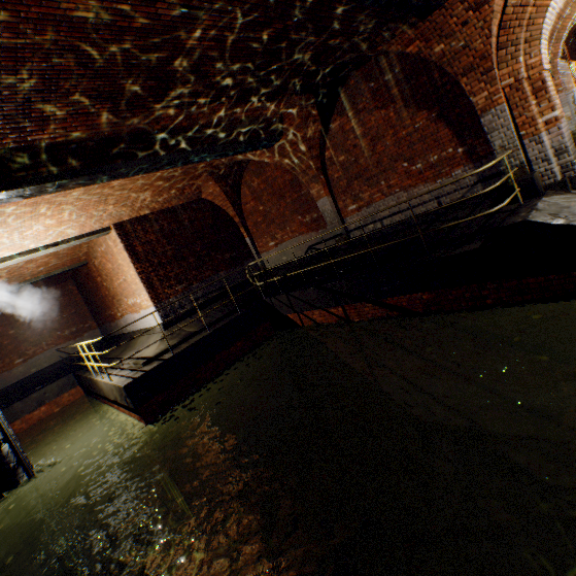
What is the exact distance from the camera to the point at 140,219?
11.4 meters

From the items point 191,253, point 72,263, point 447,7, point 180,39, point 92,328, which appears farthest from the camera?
point 92,328

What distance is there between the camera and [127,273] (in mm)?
11687

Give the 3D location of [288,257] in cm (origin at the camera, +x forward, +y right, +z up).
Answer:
(1314, -2, 127)

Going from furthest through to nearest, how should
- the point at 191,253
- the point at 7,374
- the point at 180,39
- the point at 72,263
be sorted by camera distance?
the point at 7,374, the point at 72,263, the point at 191,253, the point at 180,39

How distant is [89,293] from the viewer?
1701cm

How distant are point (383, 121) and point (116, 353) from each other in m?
13.1

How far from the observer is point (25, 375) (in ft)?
54.0

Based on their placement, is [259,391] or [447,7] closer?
[447,7]

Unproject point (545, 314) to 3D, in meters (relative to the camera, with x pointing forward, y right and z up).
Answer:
(5.44, 4.13, -0.41)

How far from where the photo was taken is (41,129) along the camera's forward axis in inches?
187

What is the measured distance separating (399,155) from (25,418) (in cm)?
1826

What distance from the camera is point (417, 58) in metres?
7.41

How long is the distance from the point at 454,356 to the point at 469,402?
1215mm

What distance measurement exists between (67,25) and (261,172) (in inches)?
356

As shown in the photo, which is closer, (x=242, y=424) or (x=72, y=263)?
(x=242, y=424)

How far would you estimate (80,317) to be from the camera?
60.2ft

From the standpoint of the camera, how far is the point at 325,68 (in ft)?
24.2

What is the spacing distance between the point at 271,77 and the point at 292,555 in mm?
10664

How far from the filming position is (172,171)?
30.7 ft

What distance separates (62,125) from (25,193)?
5.19 ft

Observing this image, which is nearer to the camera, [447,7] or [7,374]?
[447,7]

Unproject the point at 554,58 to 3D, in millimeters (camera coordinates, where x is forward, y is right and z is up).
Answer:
(10478, 8537, 7389)
